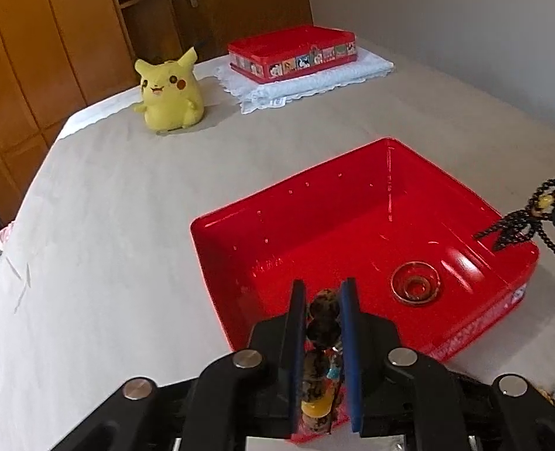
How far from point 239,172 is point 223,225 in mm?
170

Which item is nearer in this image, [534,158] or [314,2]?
[534,158]

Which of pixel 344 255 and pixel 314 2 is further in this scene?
pixel 314 2

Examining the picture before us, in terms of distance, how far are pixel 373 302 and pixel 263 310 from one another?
0.105 meters

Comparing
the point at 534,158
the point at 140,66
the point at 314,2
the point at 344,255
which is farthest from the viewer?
the point at 314,2

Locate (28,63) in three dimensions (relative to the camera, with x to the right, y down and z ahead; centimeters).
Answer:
(-148.7, -87.5, 155.9)

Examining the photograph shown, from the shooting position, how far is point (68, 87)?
1.746 meters

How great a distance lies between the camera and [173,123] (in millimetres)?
677

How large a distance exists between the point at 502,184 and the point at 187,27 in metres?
2.510

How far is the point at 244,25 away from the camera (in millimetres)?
2394

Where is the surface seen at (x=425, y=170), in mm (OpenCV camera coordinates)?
(155, -57, 352)

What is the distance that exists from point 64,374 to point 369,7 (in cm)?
206.9

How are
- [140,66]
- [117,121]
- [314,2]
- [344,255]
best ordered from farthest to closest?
[314,2] > [117,121] > [140,66] > [344,255]

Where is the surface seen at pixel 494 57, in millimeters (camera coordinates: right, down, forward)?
(792, -614, 1042)

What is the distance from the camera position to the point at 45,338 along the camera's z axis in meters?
0.366

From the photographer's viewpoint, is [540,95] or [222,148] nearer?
[222,148]

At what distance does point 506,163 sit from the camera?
414mm

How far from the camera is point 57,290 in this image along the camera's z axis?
1.388ft

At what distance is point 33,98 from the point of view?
1694 millimetres

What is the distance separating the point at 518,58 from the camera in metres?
0.936

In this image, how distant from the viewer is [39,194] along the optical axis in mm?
650

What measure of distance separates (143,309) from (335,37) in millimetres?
679

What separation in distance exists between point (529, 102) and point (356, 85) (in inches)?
31.15
